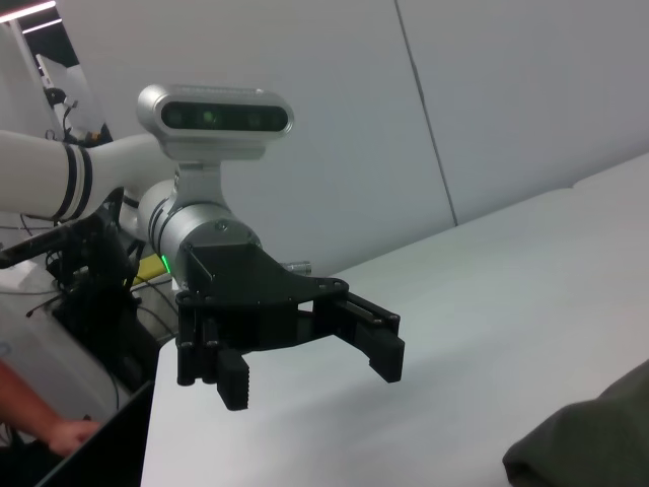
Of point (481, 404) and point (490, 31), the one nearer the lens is point (481, 404).
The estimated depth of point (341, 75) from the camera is 0.809 metres.
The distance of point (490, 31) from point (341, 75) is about 0.212 metres.
